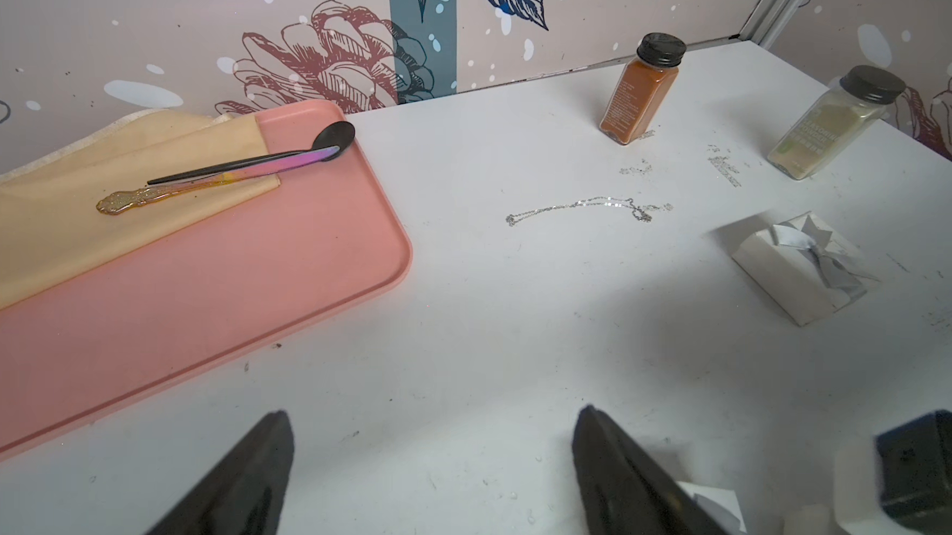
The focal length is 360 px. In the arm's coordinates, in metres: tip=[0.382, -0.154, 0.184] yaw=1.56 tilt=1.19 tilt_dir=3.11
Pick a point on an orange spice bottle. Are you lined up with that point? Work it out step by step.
Orange spice bottle: pixel (651, 71)
Going straight down, the gripper lands at: (420, 504)
Gap right in the picture ≈ 0.231 m
Gap up in the picture ≈ 0.328 m
Picture right, in the arm's axes = (cos(yaw), sin(yaw)) = (cos(1.56), sin(1.56)) = (0.011, 1.000)
Picture up, in the arm's axes = (-sin(yaw), cos(yaw)) = (-1.000, 0.011)
Move = gap right × picture right + gap up × picture up = 0.231 × (0.011, 1.000) + 0.328 × (-1.000, 0.011) = (-0.325, 0.235) m
Target = tip + move = (0.382, -0.154) + (-0.325, 0.235) = (0.057, 0.081) m
Distance to move = √((-0.325)² + 0.235²) = 0.401 m
Lined up (within 0.02 m)? 0.401 ≥ 0.02, so no
